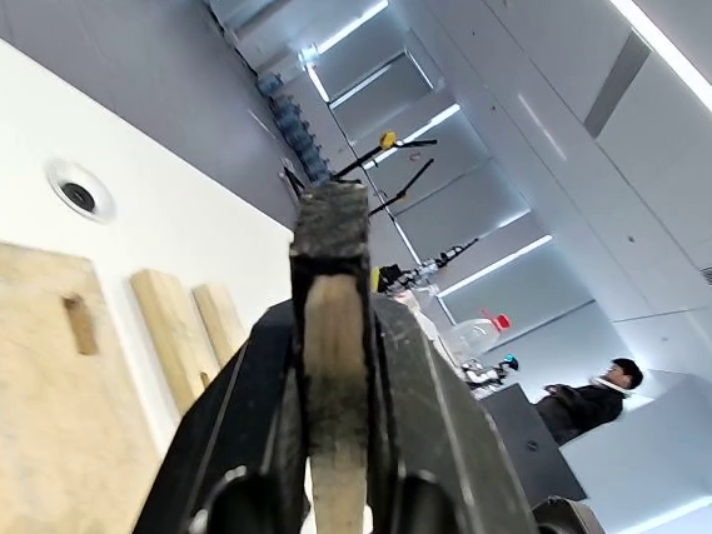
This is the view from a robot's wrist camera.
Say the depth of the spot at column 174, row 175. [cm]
approximately 47.1 cm
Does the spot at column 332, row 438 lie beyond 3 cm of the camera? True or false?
true
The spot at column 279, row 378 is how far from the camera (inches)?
approximately 2.5 in
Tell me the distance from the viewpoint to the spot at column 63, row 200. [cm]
approximately 28.9 cm
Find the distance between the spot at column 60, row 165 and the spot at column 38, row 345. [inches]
approximately 7.3 in
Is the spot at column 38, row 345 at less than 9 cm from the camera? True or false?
false
